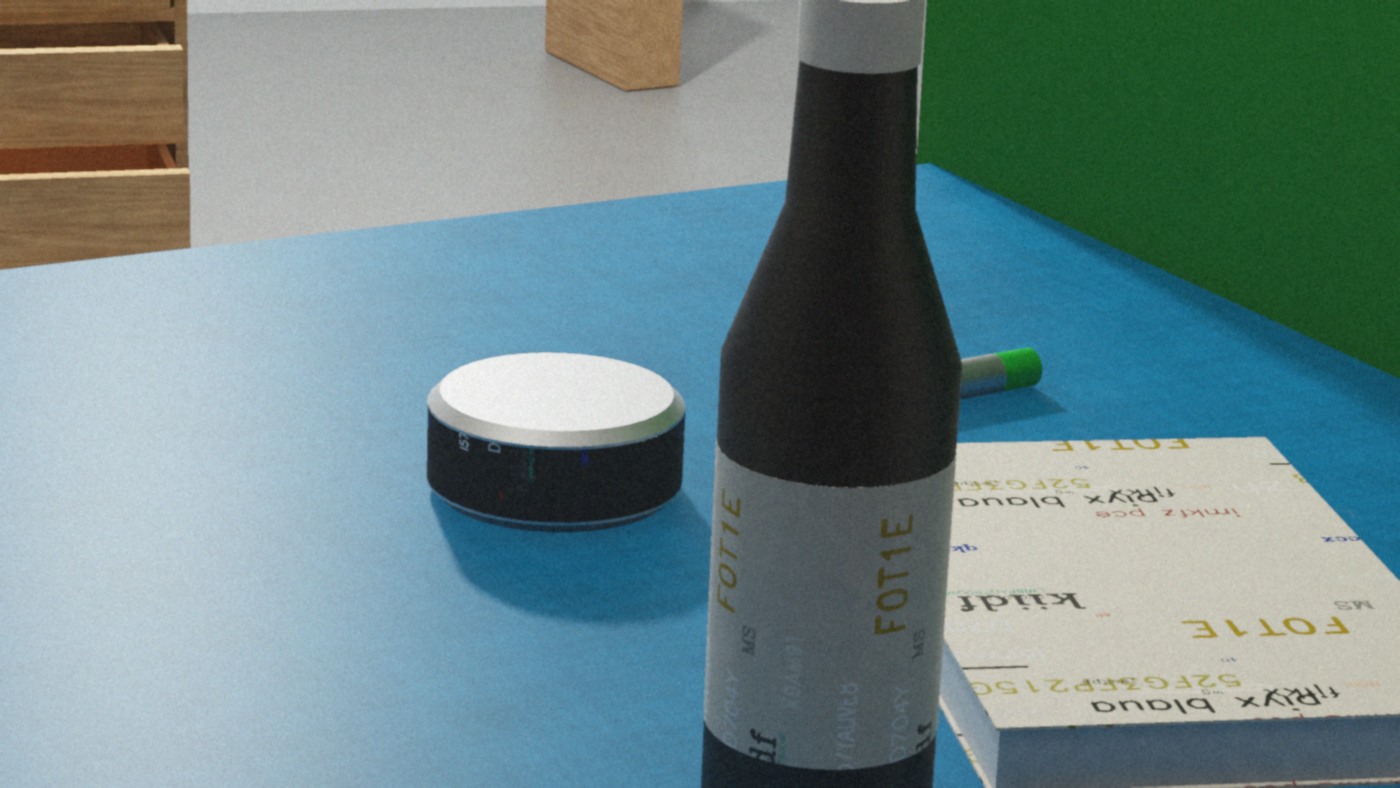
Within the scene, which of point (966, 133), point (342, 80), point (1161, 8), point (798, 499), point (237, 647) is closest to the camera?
point (798, 499)

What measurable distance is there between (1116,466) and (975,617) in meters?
0.143

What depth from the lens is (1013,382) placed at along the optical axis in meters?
1.240

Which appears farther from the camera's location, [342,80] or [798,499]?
[342,80]

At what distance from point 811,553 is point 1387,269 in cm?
51.3

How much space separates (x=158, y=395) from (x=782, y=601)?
0.430 meters

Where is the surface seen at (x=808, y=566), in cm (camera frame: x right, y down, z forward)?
(2.6, 4.2, 82.9)

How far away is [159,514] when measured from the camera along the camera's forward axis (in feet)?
3.599

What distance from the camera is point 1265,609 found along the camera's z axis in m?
1.004

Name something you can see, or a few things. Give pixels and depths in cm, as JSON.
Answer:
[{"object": "can", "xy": [555, 442], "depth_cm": 108.3}]

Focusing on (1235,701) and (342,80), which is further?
(342,80)

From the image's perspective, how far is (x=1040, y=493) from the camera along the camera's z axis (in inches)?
42.81

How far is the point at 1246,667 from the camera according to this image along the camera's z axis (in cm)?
96.3

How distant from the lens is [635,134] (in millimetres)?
4015

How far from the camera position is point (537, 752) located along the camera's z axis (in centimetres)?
94.1

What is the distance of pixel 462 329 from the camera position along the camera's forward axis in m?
1.288

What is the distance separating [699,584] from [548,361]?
0.124 metres

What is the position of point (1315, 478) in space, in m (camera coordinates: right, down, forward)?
(0.212, 0.029, 1.173)
